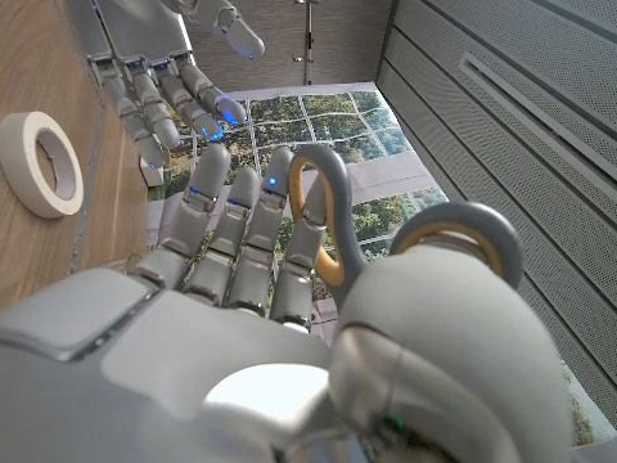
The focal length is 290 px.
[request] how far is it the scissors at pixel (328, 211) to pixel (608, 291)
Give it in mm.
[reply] 1522 mm.
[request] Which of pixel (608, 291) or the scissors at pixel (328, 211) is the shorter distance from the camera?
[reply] The scissors at pixel (328, 211).
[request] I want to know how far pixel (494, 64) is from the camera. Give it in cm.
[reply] 144.1 cm.
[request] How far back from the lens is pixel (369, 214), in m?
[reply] 0.776 m.
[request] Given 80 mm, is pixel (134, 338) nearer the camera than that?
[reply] Yep.
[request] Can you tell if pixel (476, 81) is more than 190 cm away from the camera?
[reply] Nope.
